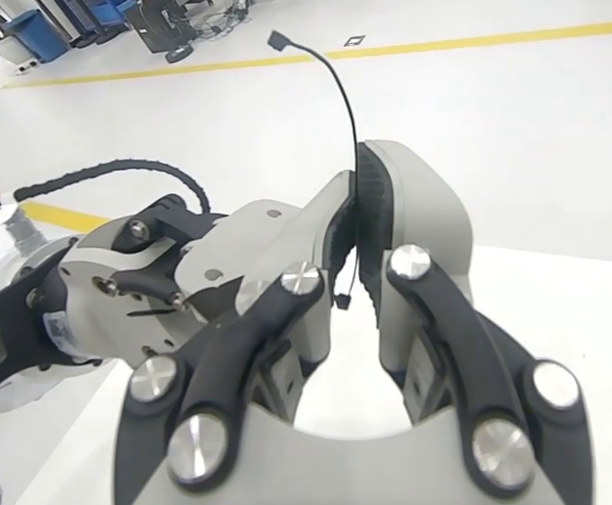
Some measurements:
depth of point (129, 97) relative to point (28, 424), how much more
Approx. 1.6 m.

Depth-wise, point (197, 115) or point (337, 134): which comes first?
Point (337, 134).

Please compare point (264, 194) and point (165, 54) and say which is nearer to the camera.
Point (264, 194).

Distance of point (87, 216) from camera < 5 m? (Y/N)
Y.

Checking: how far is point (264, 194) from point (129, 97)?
Approx. 2.2 m.

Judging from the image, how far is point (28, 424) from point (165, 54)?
Approx. 3.2 m.

